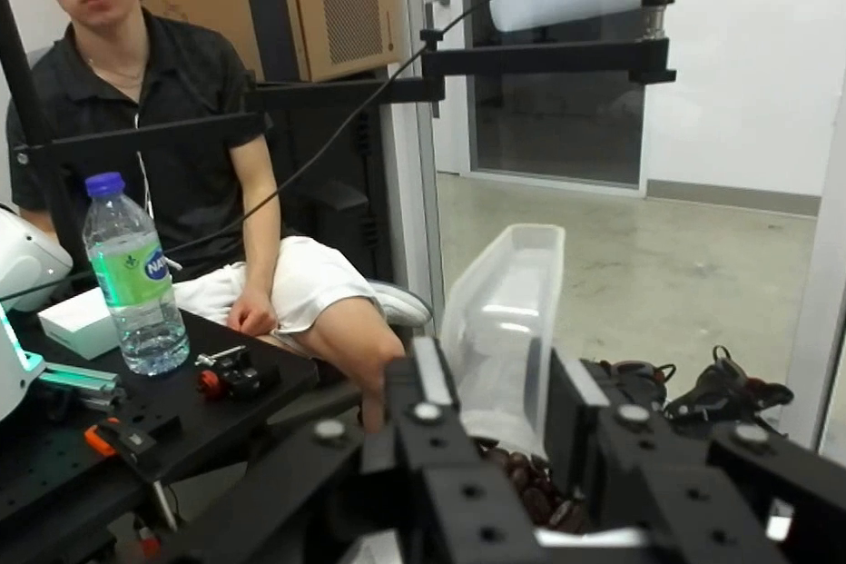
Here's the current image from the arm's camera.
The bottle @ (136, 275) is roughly 7.0 centimetres across.
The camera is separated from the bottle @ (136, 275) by 67.0 centimetres.
